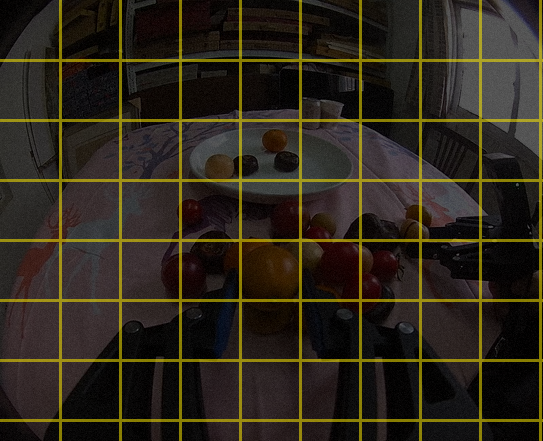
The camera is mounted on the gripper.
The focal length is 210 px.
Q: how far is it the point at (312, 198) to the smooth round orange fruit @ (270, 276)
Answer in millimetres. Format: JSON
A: {"answer_mm": 170}
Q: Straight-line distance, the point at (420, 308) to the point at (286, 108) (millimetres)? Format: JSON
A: {"answer_mm": 1290}
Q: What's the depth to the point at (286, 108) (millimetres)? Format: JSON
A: {"answer_mm": 1158}
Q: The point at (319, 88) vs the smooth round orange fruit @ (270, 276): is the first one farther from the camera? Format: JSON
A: {"answer": true}
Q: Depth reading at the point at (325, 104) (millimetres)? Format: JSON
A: {"answer_mm": 519}
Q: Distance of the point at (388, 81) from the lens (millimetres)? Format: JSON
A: {"answer_mm": 1210}
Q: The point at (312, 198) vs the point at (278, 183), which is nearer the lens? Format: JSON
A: {"answer": "point at (312, 198)"}
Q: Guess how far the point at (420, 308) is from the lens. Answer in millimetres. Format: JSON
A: {"answer_mm": 146}
